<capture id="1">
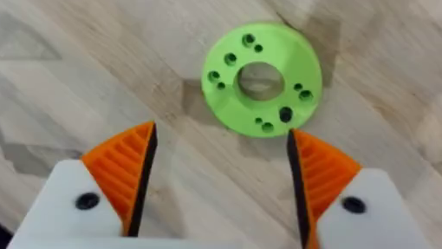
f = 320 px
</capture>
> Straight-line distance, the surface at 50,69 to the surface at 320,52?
~0.245 meters
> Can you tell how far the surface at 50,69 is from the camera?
~0.299 meters
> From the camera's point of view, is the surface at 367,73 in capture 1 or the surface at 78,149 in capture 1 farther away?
the surface at 78,149 in capture 1
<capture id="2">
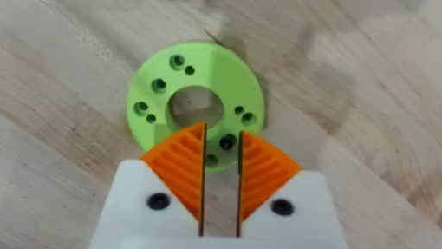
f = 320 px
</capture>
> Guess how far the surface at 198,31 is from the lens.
~0.205 meters
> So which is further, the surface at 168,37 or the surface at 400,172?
the surface at 400,172
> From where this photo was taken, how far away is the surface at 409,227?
~0.258 meters
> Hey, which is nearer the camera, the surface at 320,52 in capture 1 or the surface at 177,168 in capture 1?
the surface at 320,52 in capture 1
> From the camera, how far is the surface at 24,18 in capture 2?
~0.199 meters
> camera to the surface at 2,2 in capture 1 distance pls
~0.280 meters
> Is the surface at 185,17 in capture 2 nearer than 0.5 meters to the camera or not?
yes
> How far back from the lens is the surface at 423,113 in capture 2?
~0.227 meters
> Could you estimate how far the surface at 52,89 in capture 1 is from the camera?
~0.307 meters
